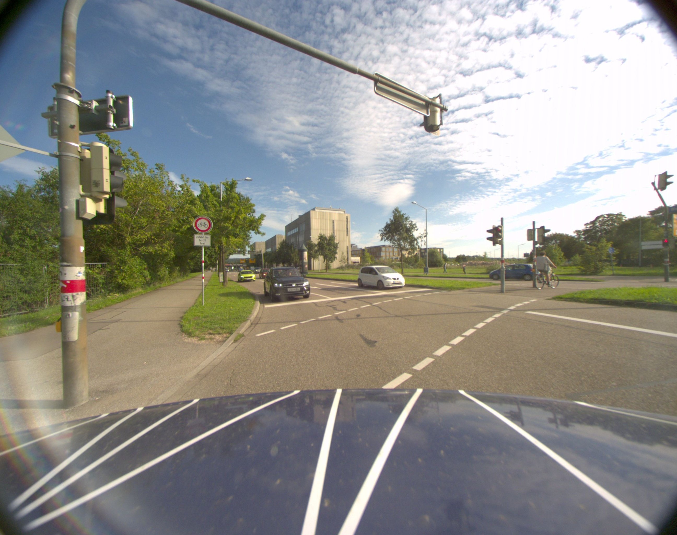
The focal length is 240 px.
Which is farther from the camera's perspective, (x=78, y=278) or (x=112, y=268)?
(x=112, y=268)

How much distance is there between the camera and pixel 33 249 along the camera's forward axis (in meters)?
9.08

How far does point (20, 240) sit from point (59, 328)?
487 centimetres

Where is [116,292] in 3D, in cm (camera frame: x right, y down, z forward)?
(-1195, 121, 1270)

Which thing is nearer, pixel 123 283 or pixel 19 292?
pixel 19 292

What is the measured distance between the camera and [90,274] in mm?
11439

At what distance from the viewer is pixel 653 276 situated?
2083 centimetres

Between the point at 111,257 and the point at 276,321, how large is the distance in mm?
11366

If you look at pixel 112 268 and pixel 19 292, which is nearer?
pixel 19 292

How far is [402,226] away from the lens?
35.7 metres

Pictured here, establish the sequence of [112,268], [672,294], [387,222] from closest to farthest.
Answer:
[672,294] < [112,268] < [387,222]

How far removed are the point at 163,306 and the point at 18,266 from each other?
477 centimetres

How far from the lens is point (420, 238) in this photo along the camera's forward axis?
36674 mm

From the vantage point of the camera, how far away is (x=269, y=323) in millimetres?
7504

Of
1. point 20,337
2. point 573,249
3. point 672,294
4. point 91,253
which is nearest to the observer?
point 672,294

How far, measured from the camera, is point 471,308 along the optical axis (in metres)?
8.30

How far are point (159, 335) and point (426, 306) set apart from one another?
8.47 meters

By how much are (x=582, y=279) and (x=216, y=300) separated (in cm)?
2798

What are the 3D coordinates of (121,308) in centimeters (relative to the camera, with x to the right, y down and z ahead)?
(-926, 164, 1010)

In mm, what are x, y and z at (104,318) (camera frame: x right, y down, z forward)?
(-8035, 1666, 8131)

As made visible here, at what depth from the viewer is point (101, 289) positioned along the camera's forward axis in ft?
40.0

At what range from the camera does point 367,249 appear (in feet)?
155

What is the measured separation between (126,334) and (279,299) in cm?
548
